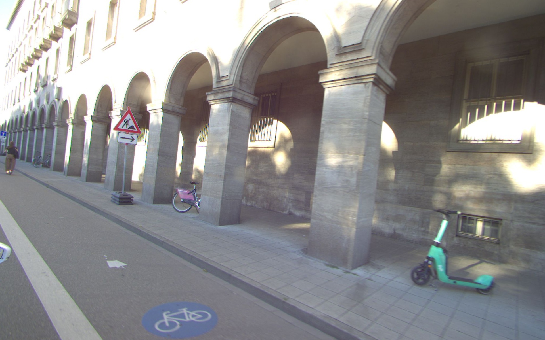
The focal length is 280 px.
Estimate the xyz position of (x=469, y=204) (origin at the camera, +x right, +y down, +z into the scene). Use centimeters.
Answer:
(456, 61, 653)

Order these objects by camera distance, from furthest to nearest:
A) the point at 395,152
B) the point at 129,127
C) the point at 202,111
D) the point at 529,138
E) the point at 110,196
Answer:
1. the point at 202,111
2. the point at 110,196
3. the point at 129,127
4. the point at 395,152
5. the point at 529,138

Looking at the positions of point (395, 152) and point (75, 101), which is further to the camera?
point (75, 101)

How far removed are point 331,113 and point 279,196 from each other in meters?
5.48

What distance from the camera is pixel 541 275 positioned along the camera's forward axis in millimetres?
5451

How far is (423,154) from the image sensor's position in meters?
7.25

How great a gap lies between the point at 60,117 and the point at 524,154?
24089mm

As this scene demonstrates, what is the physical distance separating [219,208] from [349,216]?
3510 mm

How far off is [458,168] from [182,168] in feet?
40.5

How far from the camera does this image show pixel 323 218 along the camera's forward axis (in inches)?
200

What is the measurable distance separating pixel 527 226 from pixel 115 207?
34.1 ft

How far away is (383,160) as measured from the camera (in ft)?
25.9

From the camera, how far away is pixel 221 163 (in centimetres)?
716

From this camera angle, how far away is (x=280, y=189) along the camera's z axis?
10.3 metres

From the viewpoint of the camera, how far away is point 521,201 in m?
5.95

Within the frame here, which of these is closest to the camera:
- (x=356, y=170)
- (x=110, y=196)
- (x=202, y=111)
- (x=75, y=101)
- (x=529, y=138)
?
(x=356, y=170)

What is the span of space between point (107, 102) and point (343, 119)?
14.0 metres

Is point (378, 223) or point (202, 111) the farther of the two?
point (202, 111)

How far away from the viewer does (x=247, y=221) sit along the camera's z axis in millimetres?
7964

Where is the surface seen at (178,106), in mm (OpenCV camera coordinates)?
(-3293, -2355, 9676)

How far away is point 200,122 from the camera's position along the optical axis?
13862mm

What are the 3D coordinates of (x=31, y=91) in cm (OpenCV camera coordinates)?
(-2340, -803, 2704)

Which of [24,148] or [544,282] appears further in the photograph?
[24,148]
